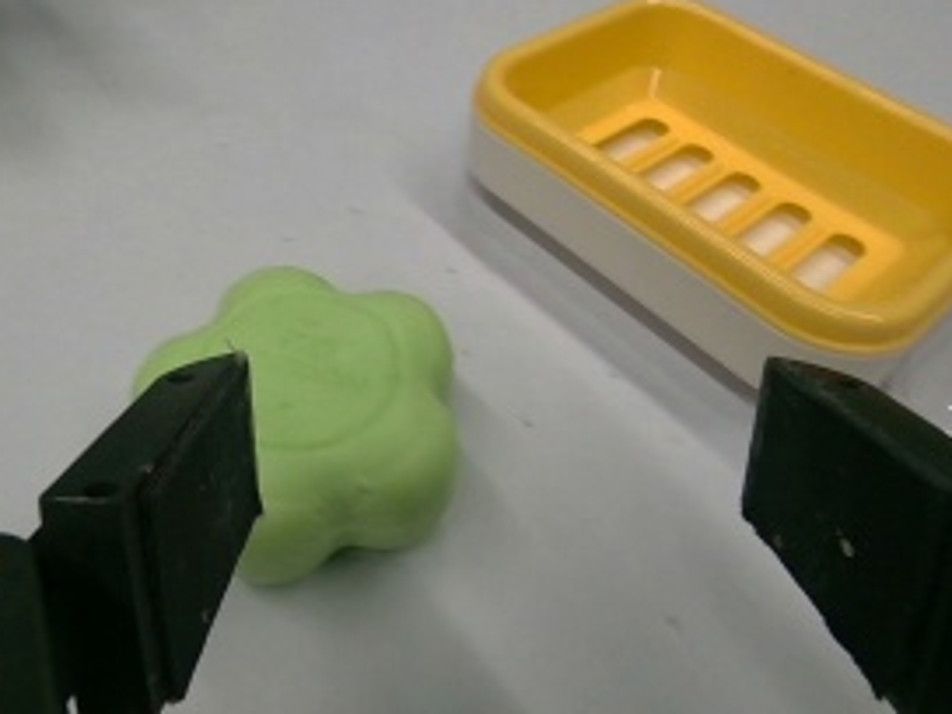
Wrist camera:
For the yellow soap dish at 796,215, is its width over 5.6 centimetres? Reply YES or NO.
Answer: YES.
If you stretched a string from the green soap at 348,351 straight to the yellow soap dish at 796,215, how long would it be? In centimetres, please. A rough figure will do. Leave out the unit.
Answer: 15
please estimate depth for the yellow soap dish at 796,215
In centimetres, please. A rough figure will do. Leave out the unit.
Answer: 22
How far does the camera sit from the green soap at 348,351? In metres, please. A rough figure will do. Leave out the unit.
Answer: 0.14
